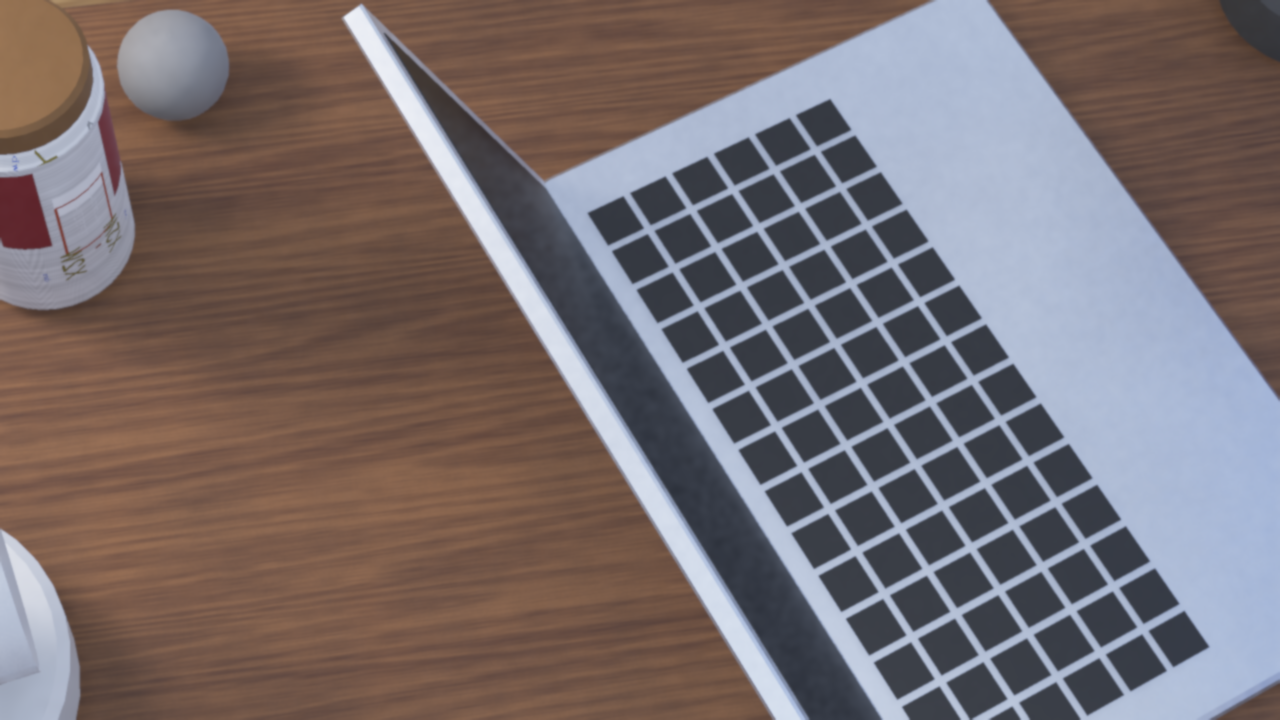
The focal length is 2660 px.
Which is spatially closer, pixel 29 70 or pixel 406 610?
pixel 29 70

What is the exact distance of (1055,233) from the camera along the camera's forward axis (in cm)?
104.0

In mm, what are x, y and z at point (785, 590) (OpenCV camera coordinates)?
(50, 79, 915)

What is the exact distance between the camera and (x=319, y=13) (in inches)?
42.40

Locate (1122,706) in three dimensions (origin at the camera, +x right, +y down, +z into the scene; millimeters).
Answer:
(173, 124, 955)

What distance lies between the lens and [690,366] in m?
1.00

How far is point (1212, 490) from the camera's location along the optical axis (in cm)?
99.5

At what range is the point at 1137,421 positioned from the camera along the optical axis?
1006 millimetres

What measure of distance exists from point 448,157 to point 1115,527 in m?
0.31

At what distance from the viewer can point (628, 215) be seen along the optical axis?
3.379ft

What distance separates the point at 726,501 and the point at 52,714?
241 mm

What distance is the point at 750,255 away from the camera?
3.365 ft

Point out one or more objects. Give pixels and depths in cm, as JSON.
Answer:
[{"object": "laptop", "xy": [901, 382], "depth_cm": 100.6}]

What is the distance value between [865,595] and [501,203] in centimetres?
21.2

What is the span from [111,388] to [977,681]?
1.111ft

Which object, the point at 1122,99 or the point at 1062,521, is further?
the point at 1122,99

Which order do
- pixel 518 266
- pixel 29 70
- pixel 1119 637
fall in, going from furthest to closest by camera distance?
pixel 1119 637, pixel 29 70, pixel 518 266

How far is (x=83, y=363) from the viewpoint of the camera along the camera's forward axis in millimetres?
1002
